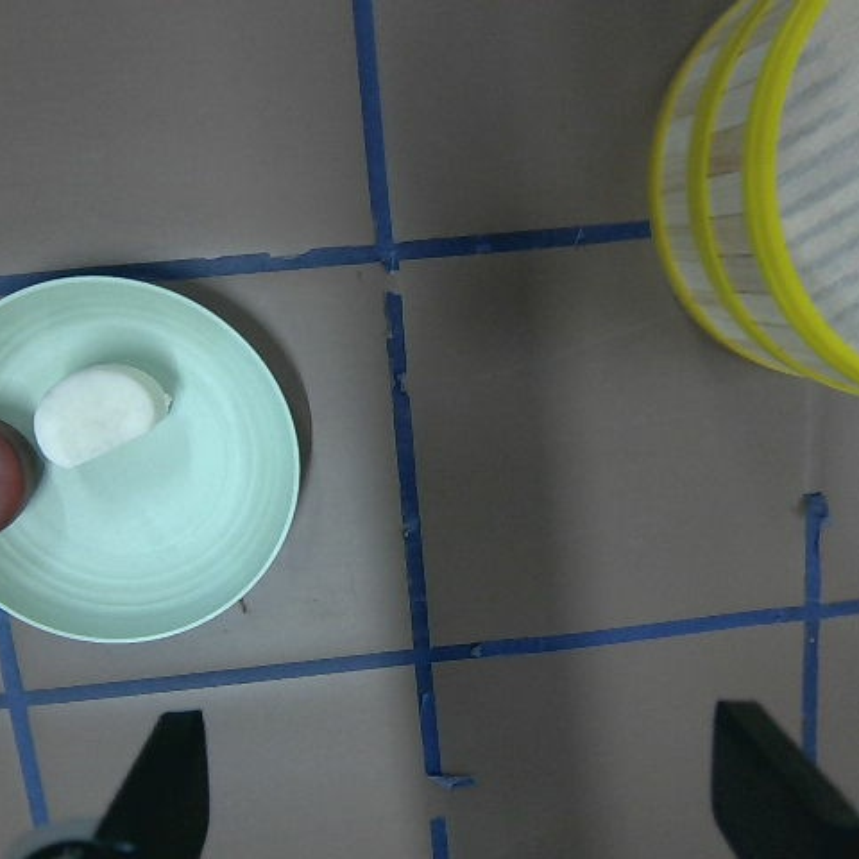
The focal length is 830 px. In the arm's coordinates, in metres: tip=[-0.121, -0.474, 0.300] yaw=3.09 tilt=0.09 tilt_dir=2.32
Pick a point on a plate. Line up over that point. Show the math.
Plate: pixel (136, 544)
Going straight down, the gripper lands at: (380, 439)
Offset right in the image ≈ -0.140 m
Offset up in the image ≈ -0.056 m
Image right, in the arm's axes = (cos(yaw), sin(yaw)) = (cos(3.09), sin(3.09)) = (-0.999, 0.052)
Image up, in the arm's axes = (-sin(yaw), cos(yaw)) = (-0.052, -0.999)
Move = offset right × image right + offset up × image up = -0.140 × (-0.999, 0.052) + (-0.056) × (-0.052, -0.999) = (0.143, 0.049) m
Goal = tip + move = (-0.121, -0.474) + (0.143, 0.049) = (0.022, -0.425) m
Distance to move = √(0.143² + 0.049²) = 0.151 m
Lined up before moving (within 0.02 m)? 0.151 ≥ 0.02, so no
